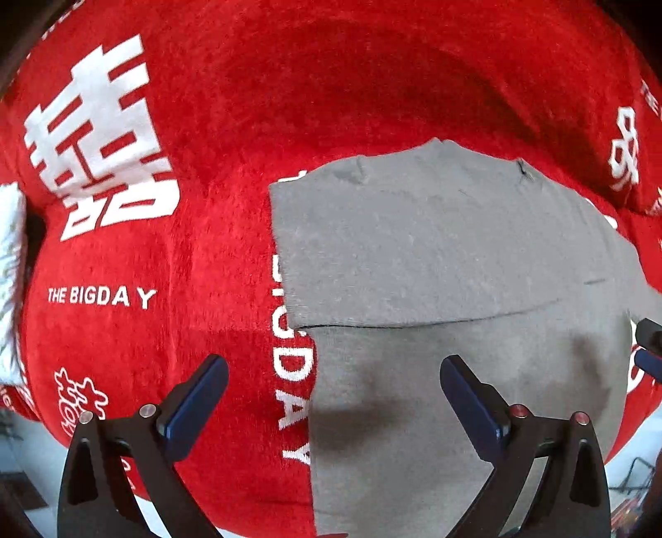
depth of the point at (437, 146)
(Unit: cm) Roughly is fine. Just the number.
25
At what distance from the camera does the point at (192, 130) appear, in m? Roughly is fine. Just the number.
0.25
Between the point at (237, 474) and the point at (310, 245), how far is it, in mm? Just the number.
222
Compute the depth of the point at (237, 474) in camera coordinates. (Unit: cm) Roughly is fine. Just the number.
17
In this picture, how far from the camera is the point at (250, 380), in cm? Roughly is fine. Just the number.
20
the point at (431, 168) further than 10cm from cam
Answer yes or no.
yes
